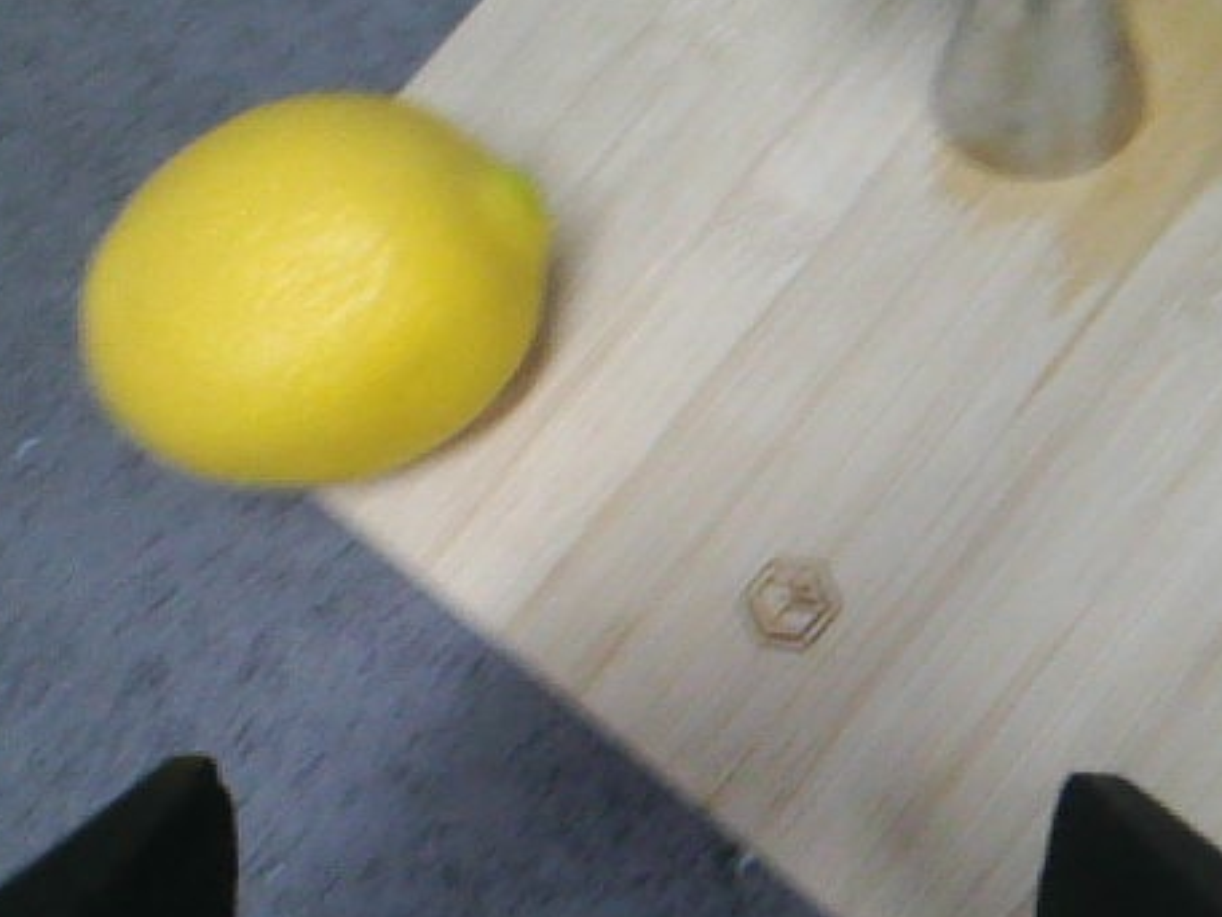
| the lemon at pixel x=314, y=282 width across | 78mm. |
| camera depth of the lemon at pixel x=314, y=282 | 209mm. |
